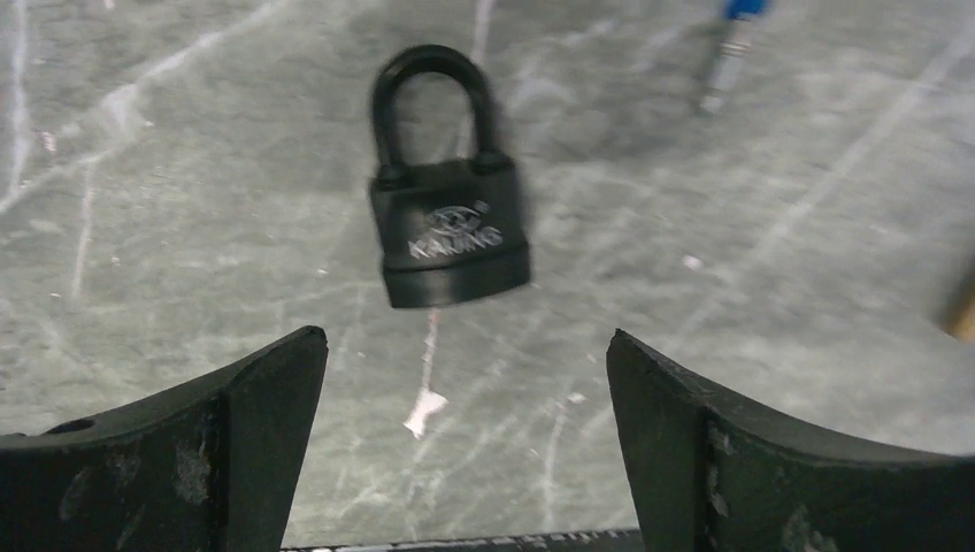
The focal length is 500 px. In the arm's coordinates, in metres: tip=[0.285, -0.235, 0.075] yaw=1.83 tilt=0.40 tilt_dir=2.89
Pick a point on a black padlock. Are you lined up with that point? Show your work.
Black padlock: pixel (448, 207)
Where the gripper would land: (450, 275)
Offset right in the picture ≈ 0.001 m
Offset up in the picture ≈ 0.026 m
Picture right, in the arm's axes = (cos(yaw), sin(yaw)) = (cos(1.83), sin(1.83)) = (-0.256, 0.967)
Picture up, in the arm's axes = (-sin(yaw), cos(yaw)) = (-0.967, -0.256)
Move = offset right × picture right + offset up × picture up = 0.001 × (-0.256, 0.967) + 0.026 × (-0.967, -0.256) = (-0.025, -0.006) m
Goal = tip + move = (0.285, -0.235) + (-0.025, -0.006) = (0.260, -0.241) m
Distance to move = √((-0.025)² + (-0.006)²) = 0.026 m
Lined up (within 0.02 m)? 0.026 ≥ 0.02, so no
